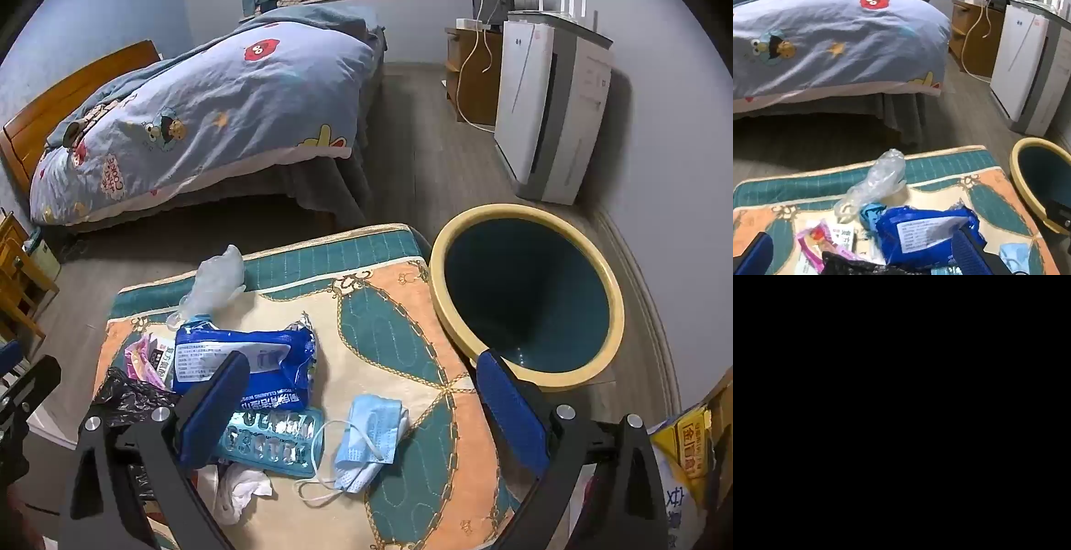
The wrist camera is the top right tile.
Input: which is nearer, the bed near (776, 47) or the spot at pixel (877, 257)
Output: The spot at pixel (877, 257), by the look of it.
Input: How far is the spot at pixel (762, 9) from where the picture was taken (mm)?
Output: Depth: 523 millimetres.
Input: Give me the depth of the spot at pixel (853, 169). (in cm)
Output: About 38 centimetres from the camera.
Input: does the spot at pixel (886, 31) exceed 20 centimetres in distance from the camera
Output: yes
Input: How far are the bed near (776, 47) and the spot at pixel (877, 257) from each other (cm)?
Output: My estimate is 59 centimetres.
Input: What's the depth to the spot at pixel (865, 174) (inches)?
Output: Somewhere near 15 inches.
